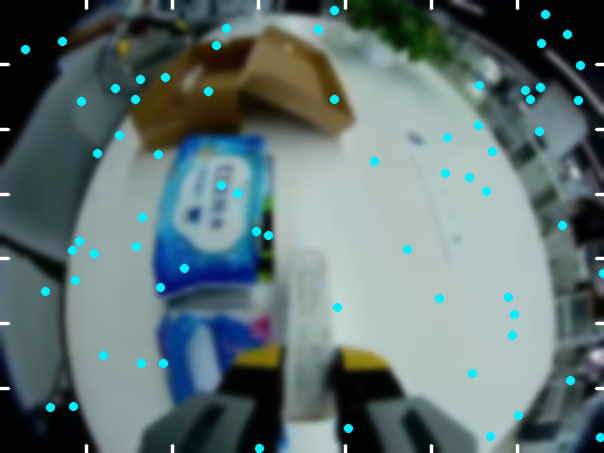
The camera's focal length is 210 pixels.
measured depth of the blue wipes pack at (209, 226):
17.8 cm.
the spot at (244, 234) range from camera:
18.1 cm.
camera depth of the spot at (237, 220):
18.5 cm.
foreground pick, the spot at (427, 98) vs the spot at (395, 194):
The spot at (395, 194).
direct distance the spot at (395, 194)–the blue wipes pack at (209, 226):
23.9 cm.
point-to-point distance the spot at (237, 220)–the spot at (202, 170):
7.5 cm.
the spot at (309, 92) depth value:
31.5 cm.
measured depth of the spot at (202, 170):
20.2 cm.
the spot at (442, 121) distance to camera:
42.4 cm.
